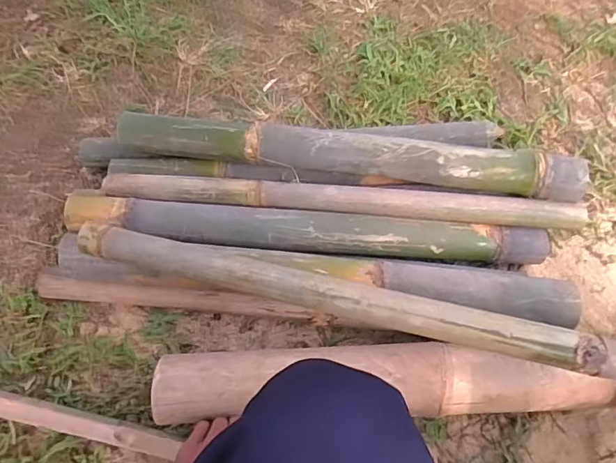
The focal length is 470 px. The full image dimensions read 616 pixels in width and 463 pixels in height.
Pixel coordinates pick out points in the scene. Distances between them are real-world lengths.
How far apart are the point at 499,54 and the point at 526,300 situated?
538 mm

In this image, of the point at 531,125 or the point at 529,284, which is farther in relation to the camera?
the point at 531,125

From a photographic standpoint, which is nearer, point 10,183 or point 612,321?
point 612,321

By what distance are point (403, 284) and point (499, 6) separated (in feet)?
2.265

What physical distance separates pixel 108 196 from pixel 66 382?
0.879 feet

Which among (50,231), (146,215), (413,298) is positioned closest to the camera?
(413,298)

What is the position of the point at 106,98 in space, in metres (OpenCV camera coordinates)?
(-0.374, -0.247, 0.882)

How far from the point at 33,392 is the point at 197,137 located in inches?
16.93

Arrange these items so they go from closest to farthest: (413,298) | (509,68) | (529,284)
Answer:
(413,298) < (529,284) < (509,68)

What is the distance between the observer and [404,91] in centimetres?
86.1

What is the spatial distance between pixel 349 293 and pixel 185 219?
0.275 meters

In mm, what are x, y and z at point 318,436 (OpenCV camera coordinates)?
(6, 121, 280)

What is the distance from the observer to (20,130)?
0.851 metres

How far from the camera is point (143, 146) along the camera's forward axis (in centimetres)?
73.1

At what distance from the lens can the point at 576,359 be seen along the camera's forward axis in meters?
0.506

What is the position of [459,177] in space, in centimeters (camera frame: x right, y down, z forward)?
(21.4, -7.6, 67.1)

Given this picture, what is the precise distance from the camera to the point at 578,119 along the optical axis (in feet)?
2.809

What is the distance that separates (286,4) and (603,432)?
91.4 cm

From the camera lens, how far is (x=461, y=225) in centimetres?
68.3

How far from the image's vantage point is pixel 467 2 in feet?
3.217

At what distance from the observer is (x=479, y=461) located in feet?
2.017

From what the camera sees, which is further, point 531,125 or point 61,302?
point 531,125

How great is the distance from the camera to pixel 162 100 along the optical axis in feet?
2.902
